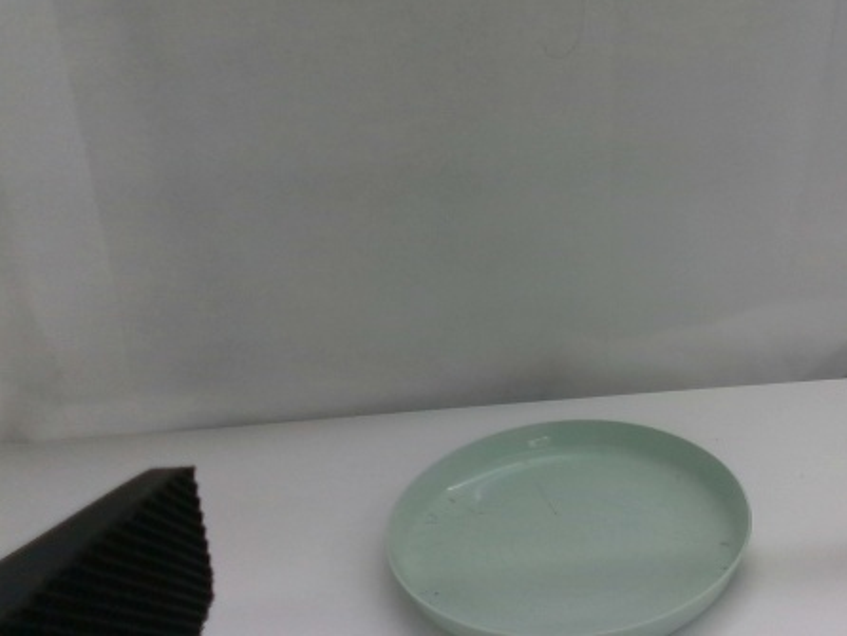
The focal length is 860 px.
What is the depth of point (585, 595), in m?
0.402
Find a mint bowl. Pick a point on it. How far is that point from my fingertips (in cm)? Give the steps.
Where the fingertips would meet: pixel (572, 530), depth ≈ 11.9 cm
Mint bowl: pixel (570, 524), depth ≈ 45.5 cm
Forward = object depth - fingertip depth = 45.5 - 11.9 = 33.6 cm
Right of the fingertips ≈ 2.0 cm
Down from the fingertips ≈ 8.8 cm
Distance = sqrt(forward^2 + right^2 + down^2) = sqrt(33.6^2 + 2.0^2 + 8.8^2) = 34.8 cm
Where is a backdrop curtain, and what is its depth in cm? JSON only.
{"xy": [532, 164], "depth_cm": 57.0}
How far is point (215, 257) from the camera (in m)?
0.576
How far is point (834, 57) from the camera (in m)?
0.566
